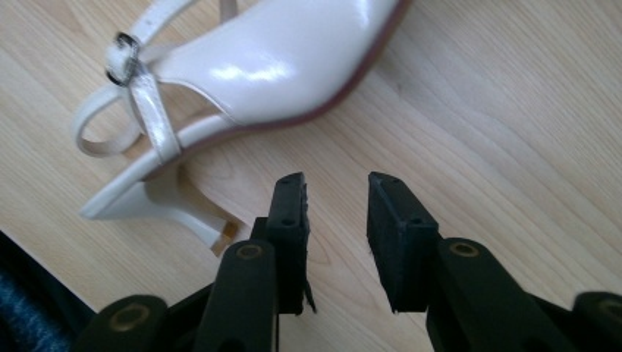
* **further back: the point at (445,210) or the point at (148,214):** the point at (445,210)
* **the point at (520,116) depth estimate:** 0.183 meters
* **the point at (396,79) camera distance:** 0.182 meters
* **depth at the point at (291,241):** 0.077 meters
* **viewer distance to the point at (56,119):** 0.185 meters
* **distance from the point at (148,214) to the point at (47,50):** 0.118 meters
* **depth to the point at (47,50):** 0.182 meters
